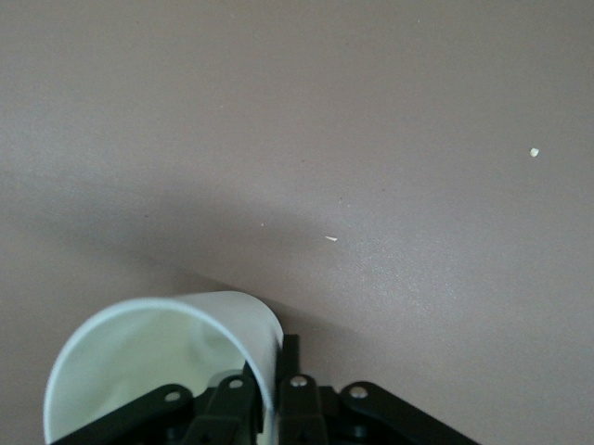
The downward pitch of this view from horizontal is 85°.
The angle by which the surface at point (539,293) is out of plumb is 90°.
